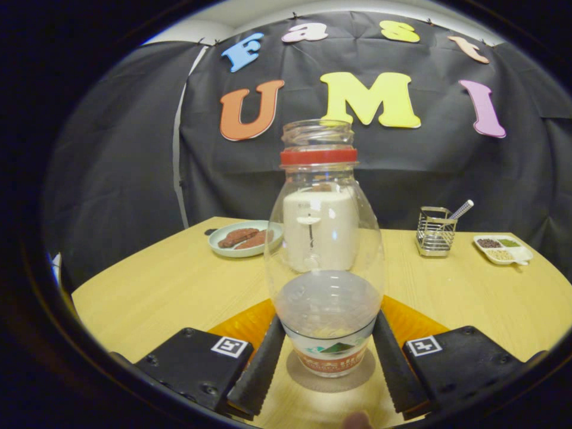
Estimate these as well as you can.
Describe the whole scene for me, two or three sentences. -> A wide fisheye view shows a clear bottle with a red ring at its neck between the gripper's jaws, over a pale wooden table. Further back are a white container, a plate of reddish-brown food, a metal wire holder and a small divided dish. Colourful letters spelling "Fast UMI" hang on a black backdrop.
Can you tell how far the pale plate at <225, 252> is from the camera? Report lengths in mm. Digits only. -> 421
Estimate the true distance between the point at <241, 326> and the pale plate at <225, 252>. Report lengths in mm. Digits only. -> 343
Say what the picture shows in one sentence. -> A gripper with two black jaws is around a clear bottle on a light wooden table, with a dark backdrop behind.
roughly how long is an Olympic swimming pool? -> 50 metres
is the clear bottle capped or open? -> It's open, with no cap on top.
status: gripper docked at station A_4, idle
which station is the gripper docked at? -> It's docked at station A_4.
